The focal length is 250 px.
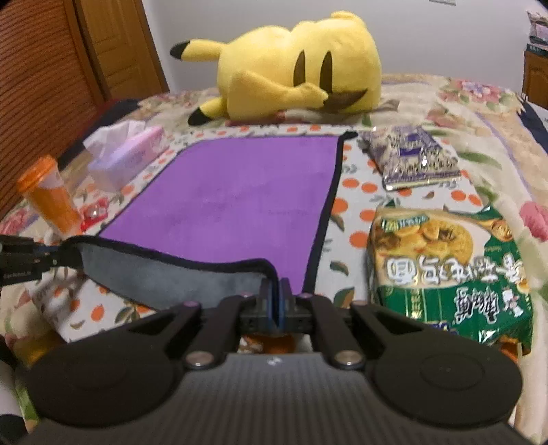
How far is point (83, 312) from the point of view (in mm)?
215

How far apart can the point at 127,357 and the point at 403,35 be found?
65.24 inches

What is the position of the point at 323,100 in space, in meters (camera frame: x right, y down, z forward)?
(0.093, -0.243, 0.446)

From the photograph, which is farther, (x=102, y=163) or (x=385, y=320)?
(x=102, y=163)

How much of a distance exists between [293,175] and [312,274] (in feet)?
0.501

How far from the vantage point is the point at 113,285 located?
0.209 meters

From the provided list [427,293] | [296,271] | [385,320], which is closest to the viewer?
[385,320]

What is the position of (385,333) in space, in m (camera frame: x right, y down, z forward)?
(0.032, 0.032, 0.064)

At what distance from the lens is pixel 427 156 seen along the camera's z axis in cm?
27.6

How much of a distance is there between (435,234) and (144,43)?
2102 mm

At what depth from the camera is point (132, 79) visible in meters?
1.353

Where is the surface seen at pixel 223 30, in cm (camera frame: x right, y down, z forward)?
(-34.2, -129.1, 129.7)

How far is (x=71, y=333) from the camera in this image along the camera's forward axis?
0.194m

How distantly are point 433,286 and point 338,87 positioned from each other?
43.4 cm

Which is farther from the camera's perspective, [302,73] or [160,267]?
[302,73]

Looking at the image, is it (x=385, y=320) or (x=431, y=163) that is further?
(x=431, y=163)

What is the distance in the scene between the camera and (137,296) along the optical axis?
19.6cm

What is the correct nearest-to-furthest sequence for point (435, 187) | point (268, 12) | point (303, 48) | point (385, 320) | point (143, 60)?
1. point (385, 320)
2. point (435, 187)
3. point (303, 48)
4. point (268, 12)
5. point (143, 60)

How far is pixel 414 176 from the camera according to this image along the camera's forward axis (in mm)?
275

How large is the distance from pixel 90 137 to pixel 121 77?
143.7 cm

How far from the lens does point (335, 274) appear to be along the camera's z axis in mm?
210

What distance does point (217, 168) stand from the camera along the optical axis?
1.207ft

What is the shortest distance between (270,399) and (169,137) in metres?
0.617
